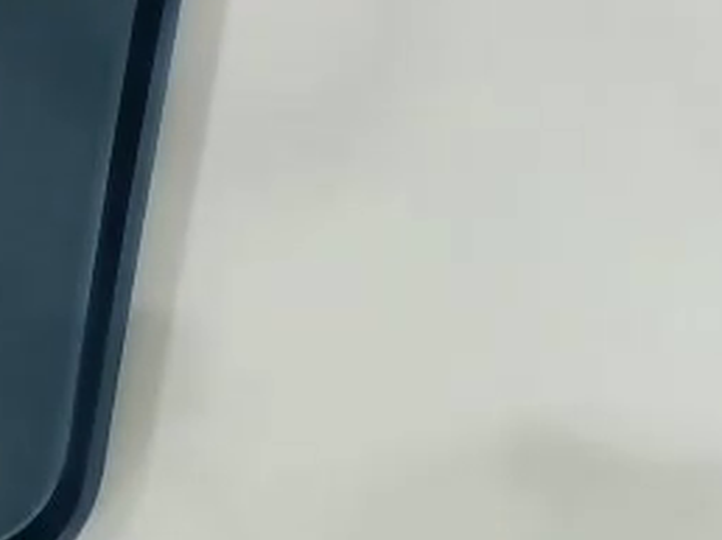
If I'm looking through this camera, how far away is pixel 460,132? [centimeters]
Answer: approx. 30.4 centimeters
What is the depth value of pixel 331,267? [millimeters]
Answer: approx. 305 millimeters
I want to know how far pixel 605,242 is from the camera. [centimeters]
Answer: approx. 31.2 centimeters
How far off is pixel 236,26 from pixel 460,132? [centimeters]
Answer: approx. 7.4 centimeters
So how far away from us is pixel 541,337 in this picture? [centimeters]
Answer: approx. 31.3 centimeters
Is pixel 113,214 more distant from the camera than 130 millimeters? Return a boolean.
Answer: true
